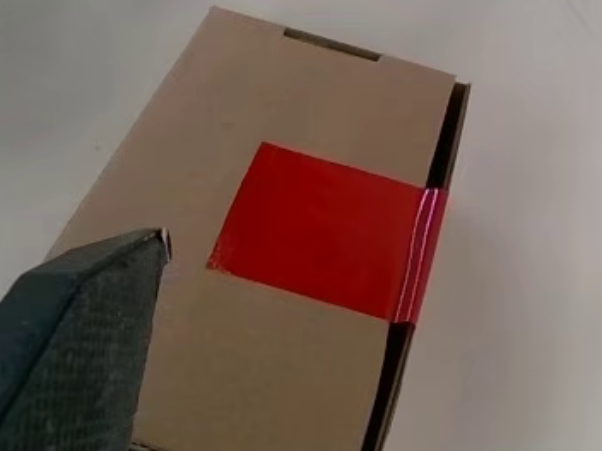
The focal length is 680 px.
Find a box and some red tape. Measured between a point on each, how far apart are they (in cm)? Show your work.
Box: pixel (293, 363), depth ≈ 15.8 cm
Red tape: pixel (325, 231), depth ≈ 18.2 cm
Offset in the image plane ≈ 3.0 cm
Depth offset = 18.2 − 15.8 = 2.4 cm
Total distance = √(offset in the image plane² + depth offset²) = √(3.0² + 2.4²) = 3.8 cm
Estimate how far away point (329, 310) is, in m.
0.17
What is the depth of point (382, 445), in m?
0.15
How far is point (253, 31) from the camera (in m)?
0.23
